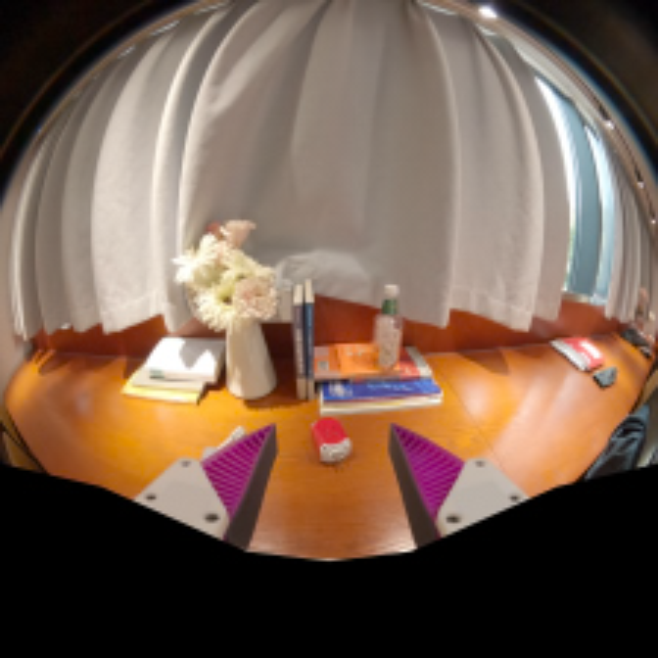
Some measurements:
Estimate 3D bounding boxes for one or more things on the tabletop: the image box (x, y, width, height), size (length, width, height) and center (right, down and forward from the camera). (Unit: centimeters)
- red and white object: [311, 417, 41, 47]; [8.1, 5.7, 5.3]; [-0.1, 21.0, 43.7] cm

